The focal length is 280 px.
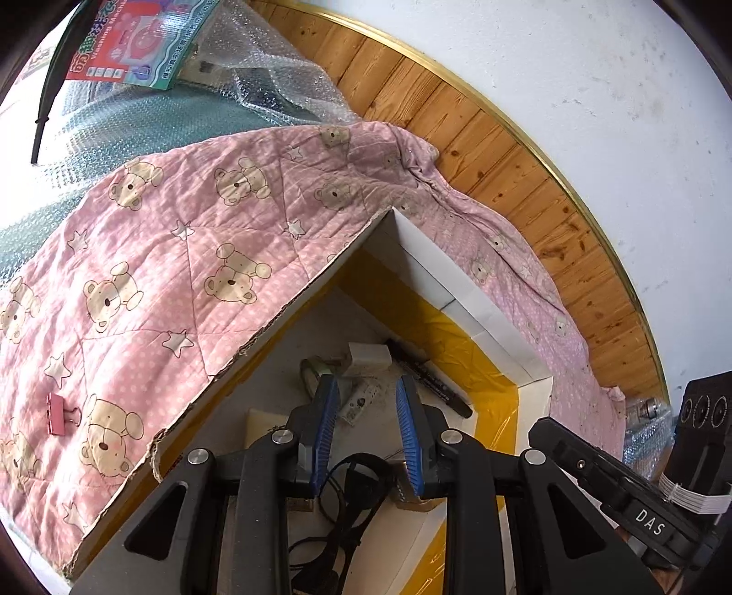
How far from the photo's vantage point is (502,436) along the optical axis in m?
0.23

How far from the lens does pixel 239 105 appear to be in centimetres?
39.5

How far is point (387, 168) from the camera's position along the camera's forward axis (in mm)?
454

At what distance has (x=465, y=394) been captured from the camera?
30.0cm

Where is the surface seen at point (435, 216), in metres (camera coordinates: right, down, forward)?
(0.127, -0.171, 0.483)

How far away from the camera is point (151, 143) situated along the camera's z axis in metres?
0.27

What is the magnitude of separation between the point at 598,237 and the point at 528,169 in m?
0.21

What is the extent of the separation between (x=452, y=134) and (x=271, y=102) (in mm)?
353

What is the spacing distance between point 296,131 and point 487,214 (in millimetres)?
383

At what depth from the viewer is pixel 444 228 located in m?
0.47

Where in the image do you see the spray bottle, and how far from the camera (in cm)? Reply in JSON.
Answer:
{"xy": [361, 402], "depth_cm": 25.0}

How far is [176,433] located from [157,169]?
10.91 inches

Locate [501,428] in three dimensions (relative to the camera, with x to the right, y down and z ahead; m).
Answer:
(0.137, 0.119, 0.242)

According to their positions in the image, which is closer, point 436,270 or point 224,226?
point 436,270

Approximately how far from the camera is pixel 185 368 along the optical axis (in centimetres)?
18.7

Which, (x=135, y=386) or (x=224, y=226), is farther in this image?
(x=224, y=226)

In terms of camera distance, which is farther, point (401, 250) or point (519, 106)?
point (519, 106)

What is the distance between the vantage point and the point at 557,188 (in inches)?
16.61
